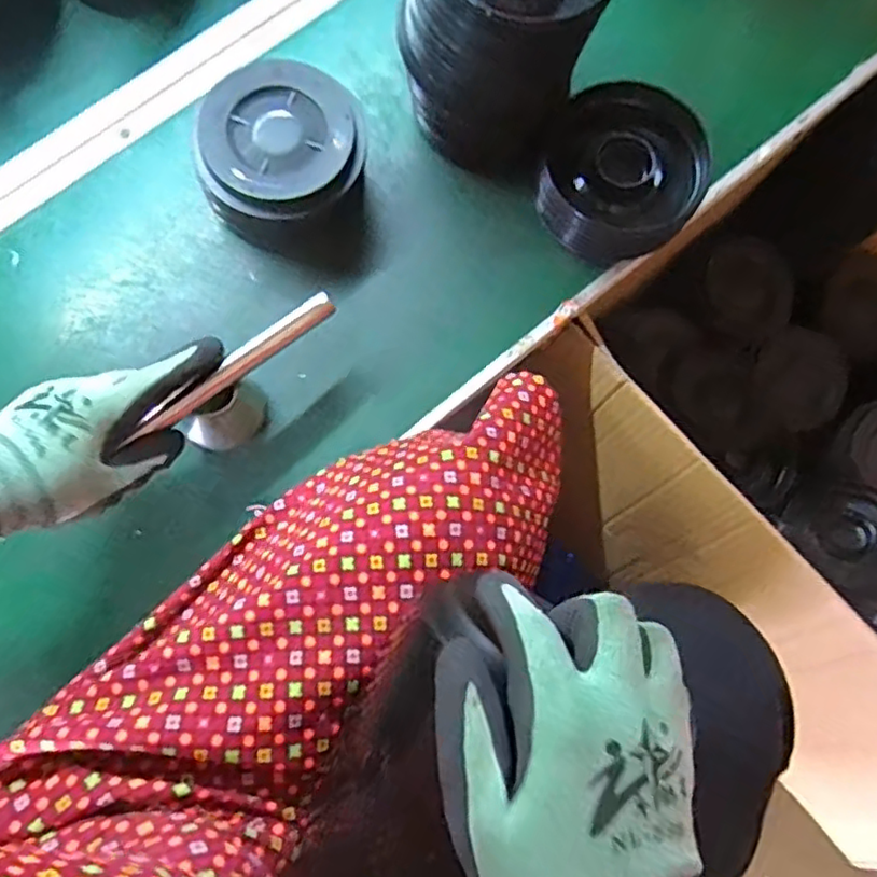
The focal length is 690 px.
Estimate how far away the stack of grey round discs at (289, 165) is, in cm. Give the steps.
Edges: (274, 59), (274, 248)
Physical span ≈ 14.2 cm
Span in the image = 248 − 59 = 189 px
Distance from the camera = focal length × physical span ÷ span in the image = 690 × 14.2 ÷ 189 = 51.8 cm
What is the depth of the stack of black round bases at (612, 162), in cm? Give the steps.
Edges: (608, 82), (608, 266)
Physical span ≈ 14.1 cm
Span in the image = 266 − 82 = 184 px
Distance from the camera = focal length × physical span ÷ span in the image = 690 × 14.1 ÷ 184 = 52.9 cm
